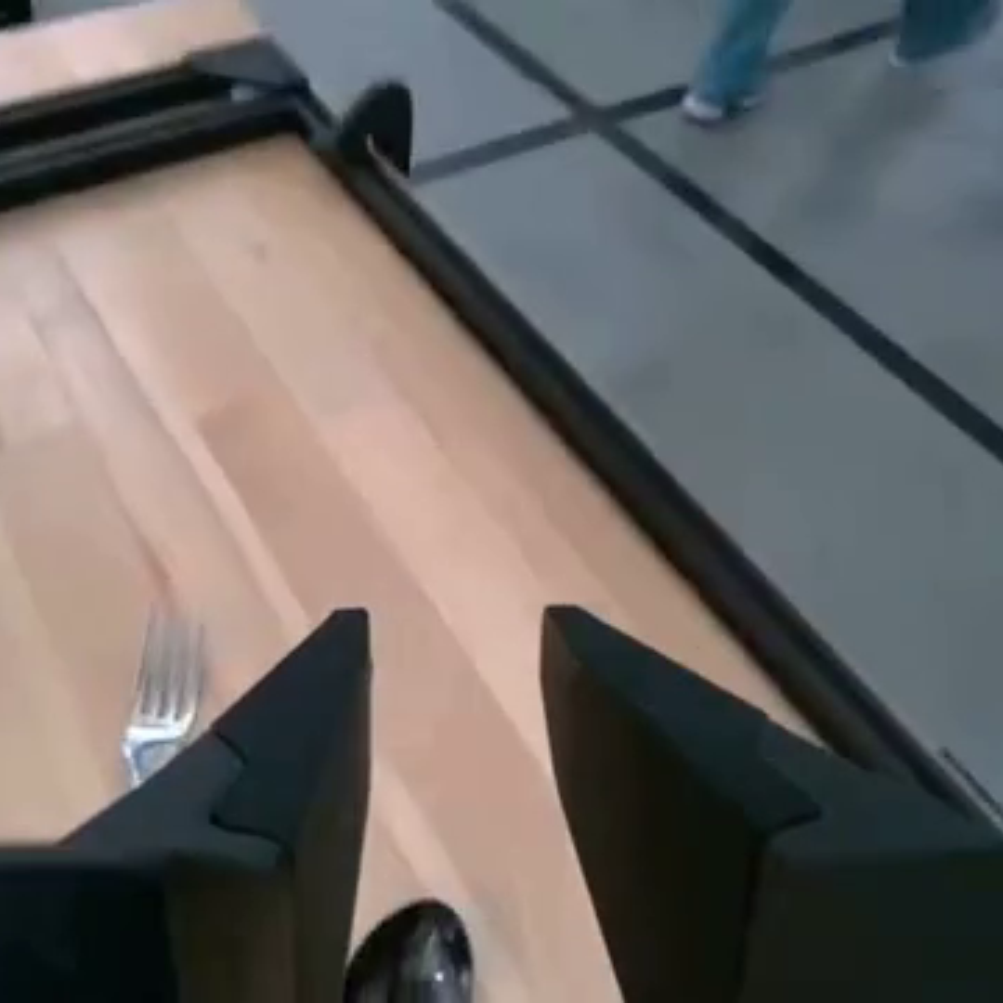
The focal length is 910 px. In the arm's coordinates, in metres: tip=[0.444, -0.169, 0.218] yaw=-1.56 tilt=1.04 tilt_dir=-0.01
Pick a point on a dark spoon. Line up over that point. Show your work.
Dark spoon: at (416, 957)
Going straight down, the gripper lands at: (403, 1001)
Gap right in the picture ≈ 0.004 m
Gap up in the picture ≈ 0.010 m
Picture right, in the arm's axes = (cos(yaw), sin(yaw)) = (cos(-1.56), sin(-1.56)) = (0.011, -1.000)
Picture up, in the arm's axes = (-sin(yaw), cos(yaw)) = (1.000, 0.011)
Move = gap right · picture right + gap up · picture up = 0.004 · (0.011, -1.000) + 0.010 · (1.000, 0.011) = (0.010, -0.004) m
New position = tip + move = (0.444, -0.169) + (0.010, -0.004) = (0.454, -0.173) m
Length of the move = √(0.010² + (-0.004)²) = 0.011 m
Lined up already (within 0.02 m)? 0.011 < 0.02, so yes
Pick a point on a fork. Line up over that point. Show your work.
Fork: at (168, 686)
Going straight down, the gripper lands at: (403, 1001)
Gap right in the picture ≈ -0.087 m
Gap up in the picture ≈ 0.104 m
Picture right, in the arm's axes = (cos(yaw), sin(yaw)) = (cos(-1.56), sin(-1.56)) = (0.011, -1.000)
Picture up, in the arm's axes = (-sin(yaw), cos(yaw)) = (1.000, 0.011)
Move = gap right · picture right + gap up · picture up = -0.087 · (0.011, -1.000) + 0.104 · (1.000, 0.011) = (0.103, 0.088) m
New position = tip + move = (0.444, -0.169) + (0.103, 0.088) = (0.547, -0.081) m
Length of the move = √(0.103² + 0.088²) = 0.135 m
Lined up already (within 0.02 m)? 0.135 ≥ 0.02, so no
